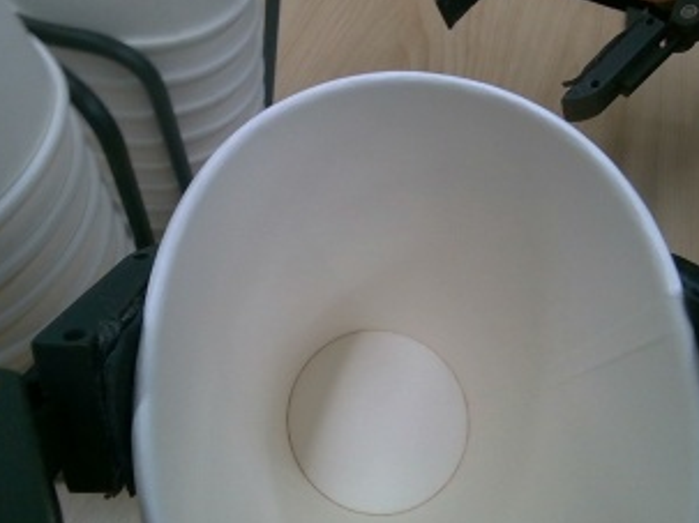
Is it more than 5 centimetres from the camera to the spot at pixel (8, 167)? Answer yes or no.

yes

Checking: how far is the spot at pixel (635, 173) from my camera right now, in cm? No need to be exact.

33 centimetres

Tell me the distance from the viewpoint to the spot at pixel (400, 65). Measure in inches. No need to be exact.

14 inches

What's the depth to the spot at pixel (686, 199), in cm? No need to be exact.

32 centimetres

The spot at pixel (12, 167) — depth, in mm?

98 millimetres

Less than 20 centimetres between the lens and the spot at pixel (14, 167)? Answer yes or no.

yes

